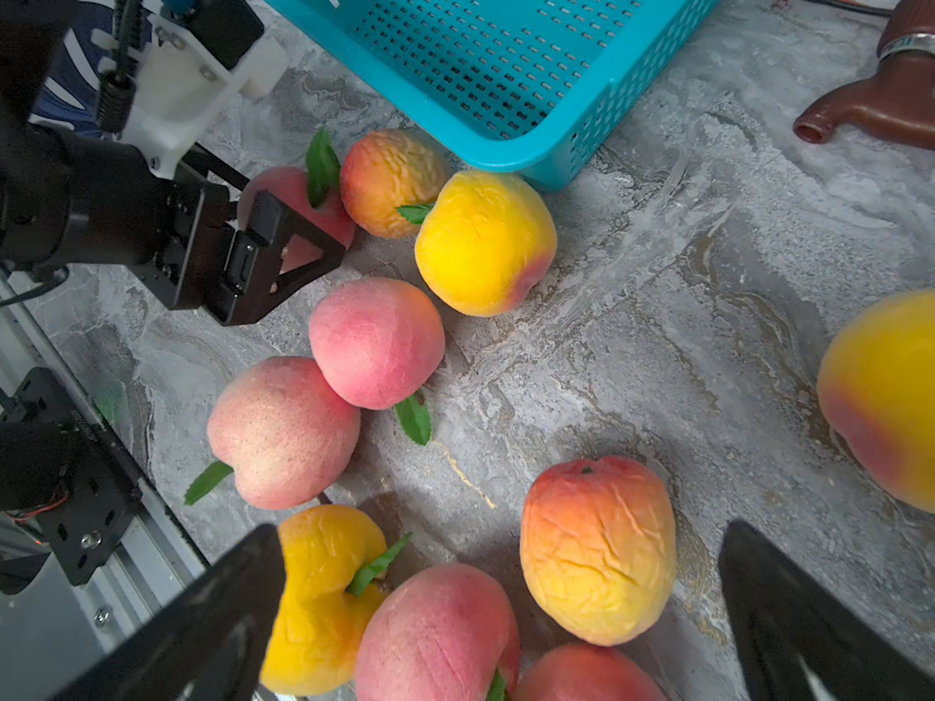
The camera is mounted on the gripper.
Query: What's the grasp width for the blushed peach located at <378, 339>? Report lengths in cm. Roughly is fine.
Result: 7 cm
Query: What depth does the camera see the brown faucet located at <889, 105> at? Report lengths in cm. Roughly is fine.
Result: 23 cm
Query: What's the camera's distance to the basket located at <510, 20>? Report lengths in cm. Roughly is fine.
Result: 35 cm
